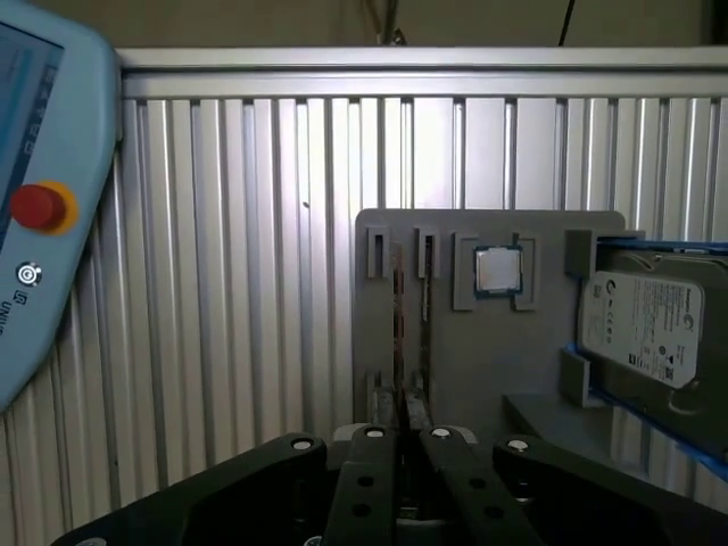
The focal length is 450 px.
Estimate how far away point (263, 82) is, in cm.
33.2
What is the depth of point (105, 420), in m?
0.356
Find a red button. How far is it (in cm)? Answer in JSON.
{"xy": [40, 205], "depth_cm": 28.8}
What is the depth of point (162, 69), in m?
0.329
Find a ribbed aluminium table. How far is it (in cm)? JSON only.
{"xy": [229, 229], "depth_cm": 34.2}
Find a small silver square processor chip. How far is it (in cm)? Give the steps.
Position in the image: (498, 270)
Endpoints: (497, 247), (497, 294)
Apparent span = 294 - 247 = 47 px
True span ≈ 3.5 cm
Distance = focal length * true span / apparent span = 450 * 3.5 / 47 = 33.5 cm
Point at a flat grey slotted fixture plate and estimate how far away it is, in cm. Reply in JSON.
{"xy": [489, 374], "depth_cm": 34.7}
